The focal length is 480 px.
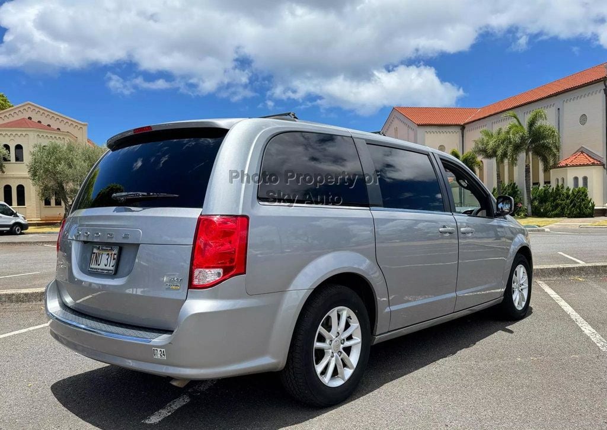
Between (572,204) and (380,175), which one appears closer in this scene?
(380,175)

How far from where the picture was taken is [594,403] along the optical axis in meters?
3.27

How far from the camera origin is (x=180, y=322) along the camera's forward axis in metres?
2.68

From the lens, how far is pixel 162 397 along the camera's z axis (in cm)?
346

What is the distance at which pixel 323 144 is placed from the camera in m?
3.49

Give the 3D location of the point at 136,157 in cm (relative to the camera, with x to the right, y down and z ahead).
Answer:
(-119, -40, 340)

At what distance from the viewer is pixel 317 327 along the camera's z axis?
3.11 m

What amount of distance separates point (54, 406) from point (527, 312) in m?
5.16

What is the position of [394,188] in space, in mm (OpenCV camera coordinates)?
(743, -220, 3928)

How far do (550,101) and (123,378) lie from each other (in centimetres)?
4809

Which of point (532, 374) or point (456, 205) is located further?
point (456, 205)

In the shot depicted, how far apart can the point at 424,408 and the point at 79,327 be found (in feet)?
7.67

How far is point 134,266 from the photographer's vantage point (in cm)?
291

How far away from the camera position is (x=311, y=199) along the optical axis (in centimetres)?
322

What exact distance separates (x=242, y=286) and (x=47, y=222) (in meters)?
42.3

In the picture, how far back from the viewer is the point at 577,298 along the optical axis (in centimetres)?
666

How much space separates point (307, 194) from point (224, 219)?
2.19 ft

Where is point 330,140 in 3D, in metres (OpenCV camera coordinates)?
(0.20, -0.55, 3.55)

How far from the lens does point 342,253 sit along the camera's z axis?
10.7 feet

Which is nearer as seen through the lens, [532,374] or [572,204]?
[532,374]

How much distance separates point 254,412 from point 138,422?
2.39ft

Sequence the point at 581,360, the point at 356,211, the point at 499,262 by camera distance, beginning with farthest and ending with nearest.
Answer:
the point at 499,262 > the point at 581,360 > the point at 356,211

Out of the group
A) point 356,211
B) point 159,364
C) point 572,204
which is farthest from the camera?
point 572,204
